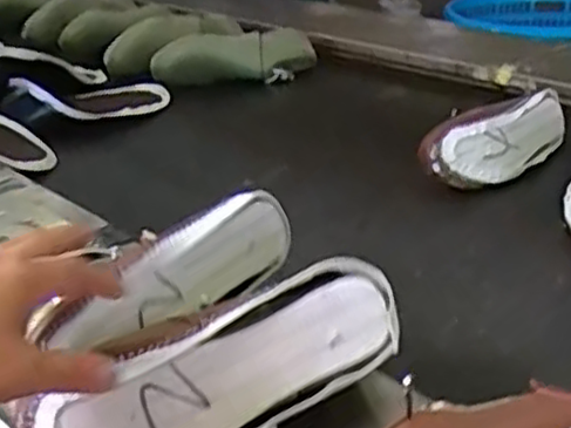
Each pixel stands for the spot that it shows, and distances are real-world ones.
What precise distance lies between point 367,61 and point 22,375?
93.2 centimetres

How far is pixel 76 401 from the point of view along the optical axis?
49.0 centimetres

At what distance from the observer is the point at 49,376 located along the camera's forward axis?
409mm

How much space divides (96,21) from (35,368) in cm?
104.7

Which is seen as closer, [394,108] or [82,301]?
[82,301]

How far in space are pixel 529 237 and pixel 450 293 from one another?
0.452 ft

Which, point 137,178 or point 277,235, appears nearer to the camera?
point 277,235

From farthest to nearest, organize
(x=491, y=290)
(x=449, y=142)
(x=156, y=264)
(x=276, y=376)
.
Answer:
(x=449, y=142) → (x=491, y=290) → (x=156, y=264) → (x=276, y=376)

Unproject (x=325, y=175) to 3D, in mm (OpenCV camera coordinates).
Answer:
(46, -44, 942)

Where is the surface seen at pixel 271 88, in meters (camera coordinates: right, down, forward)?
(-0.022, -0.189, 1.240)

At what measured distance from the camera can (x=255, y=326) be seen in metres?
0.505

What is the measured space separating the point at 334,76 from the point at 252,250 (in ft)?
2.192

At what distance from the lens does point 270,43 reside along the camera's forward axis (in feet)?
4.084

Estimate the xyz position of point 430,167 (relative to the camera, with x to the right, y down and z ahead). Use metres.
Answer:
(0.154, -0.049, 0.877)

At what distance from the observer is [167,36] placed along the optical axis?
1293 millimetres

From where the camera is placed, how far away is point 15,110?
1080mm

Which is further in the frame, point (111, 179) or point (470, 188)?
point (111, 179)

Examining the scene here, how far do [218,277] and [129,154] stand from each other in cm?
51.8

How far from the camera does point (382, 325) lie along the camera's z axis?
52.0 cm

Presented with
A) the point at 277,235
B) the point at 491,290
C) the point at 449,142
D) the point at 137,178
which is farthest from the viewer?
the point at 137,178

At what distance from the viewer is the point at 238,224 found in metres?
0.620

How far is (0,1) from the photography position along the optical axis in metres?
1.642

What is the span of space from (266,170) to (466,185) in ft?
0.763
